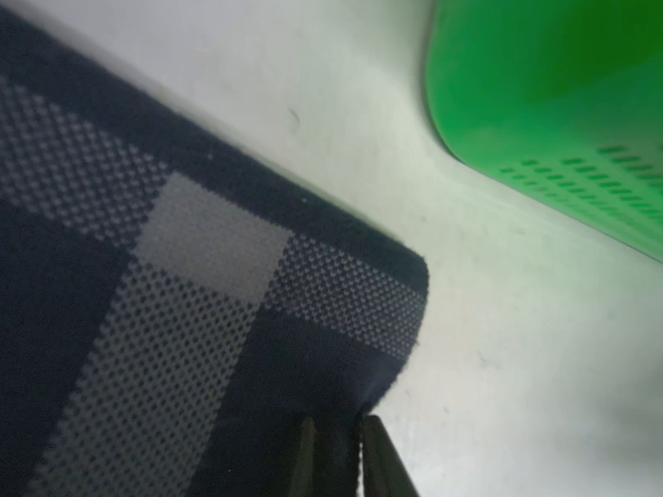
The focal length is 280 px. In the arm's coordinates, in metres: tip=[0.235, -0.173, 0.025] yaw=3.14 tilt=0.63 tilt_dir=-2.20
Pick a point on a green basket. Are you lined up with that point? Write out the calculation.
Green basket: at (564, 81)
Going straight down, the gripper lands at: (311, 413)
Error right in the picture: about 0.046 m
Error up in the picture: about 0.089 m
Picture right, in the arm's axes = (cos(yaw), sin(yaw)) = (cos(3.14), sin(3.14)) = (-1.000, 0.002)
Picture up, in the arm's axes = (-sin(yaw), cos(yaw)) = (-0.002, -1.000)
Move = error right * picture right + error up * picture up = 0.046 * (-1.000, 0.002) + 0.089 * (-0.002, -1.000) = (-0.046, -0.089) m
New position = tip + move = (0.235, -0.173) + (-0.046, -0.089) = (0.189, -0.262) m
Length of the move = sqrt((-0.046)^2 + (-0.089)^2) = 0.100 m
Lined up (within 0.02 m)? 0.100 >= 0.02, so no
